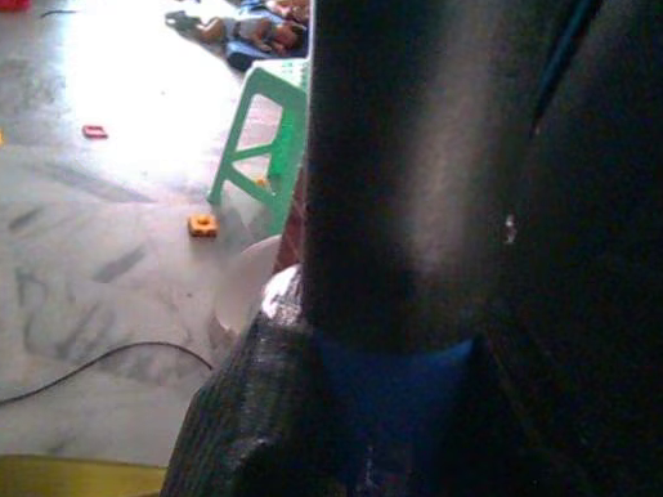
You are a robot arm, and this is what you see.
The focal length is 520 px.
the spot at (416, 344) depth from viewpoint (cm) = 6
the spot at (18, 410) camera depth (cm) = 88
the spot at (5, 424) range from camera (cm) = 85
closer to viewer the spot at (131, 295) vs the spot at (34, 403) = spot at (34, 403)
the spot at (420, 307) camera range (cm) = 6
straight-line distance the spot at (416, 344) to the spot at (5, 424) (cm) = 100
the spot at (131, 295) ↔ the spot at (34, 403) distance (cm) = 31
range to the spot at (352, 469) (cm) = 7
